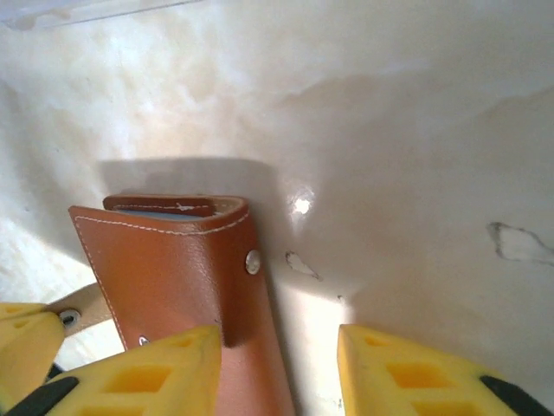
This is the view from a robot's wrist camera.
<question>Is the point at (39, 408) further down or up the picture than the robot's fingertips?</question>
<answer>down</answer>
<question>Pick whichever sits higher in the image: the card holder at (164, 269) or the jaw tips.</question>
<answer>the card holder at (164, 269)</answer>
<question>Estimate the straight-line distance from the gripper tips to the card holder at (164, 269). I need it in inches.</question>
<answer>roughly 1.5 in</answer>
